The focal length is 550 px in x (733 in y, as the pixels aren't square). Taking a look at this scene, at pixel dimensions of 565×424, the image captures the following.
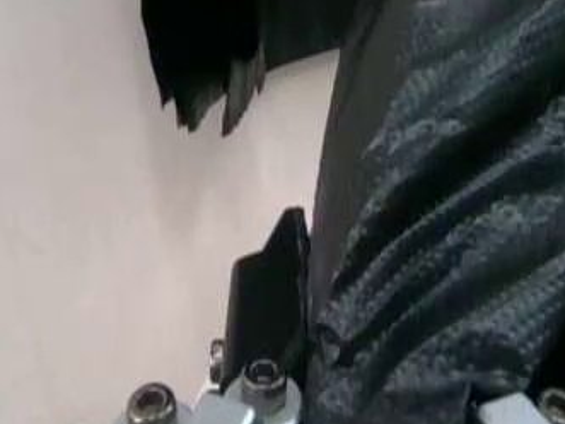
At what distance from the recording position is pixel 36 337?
32.8 centimetres

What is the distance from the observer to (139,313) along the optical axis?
35.7 cm

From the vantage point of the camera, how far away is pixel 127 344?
0.357m

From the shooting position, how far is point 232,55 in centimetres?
27.5

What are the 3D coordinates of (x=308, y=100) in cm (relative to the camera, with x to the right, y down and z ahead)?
(1.8, -5.7, 38.5)

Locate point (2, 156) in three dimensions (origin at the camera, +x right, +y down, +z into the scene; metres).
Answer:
(-0.153, -0.023, 0.299)

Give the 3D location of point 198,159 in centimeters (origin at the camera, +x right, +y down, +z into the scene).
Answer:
(-5.4, -2.5, 36.0)

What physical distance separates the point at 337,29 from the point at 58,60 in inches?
7.07

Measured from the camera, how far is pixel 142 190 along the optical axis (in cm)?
34.4

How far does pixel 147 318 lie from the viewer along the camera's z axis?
0.360m

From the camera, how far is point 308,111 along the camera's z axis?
0.387 m

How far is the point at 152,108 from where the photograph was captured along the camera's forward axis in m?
0.339

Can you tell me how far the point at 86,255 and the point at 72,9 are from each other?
10.7 cm

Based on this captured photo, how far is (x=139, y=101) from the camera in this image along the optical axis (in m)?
0.334

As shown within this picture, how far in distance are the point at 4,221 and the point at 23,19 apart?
84 millimetres

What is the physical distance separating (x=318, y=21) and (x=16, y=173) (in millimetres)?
200

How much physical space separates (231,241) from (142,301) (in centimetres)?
6.7
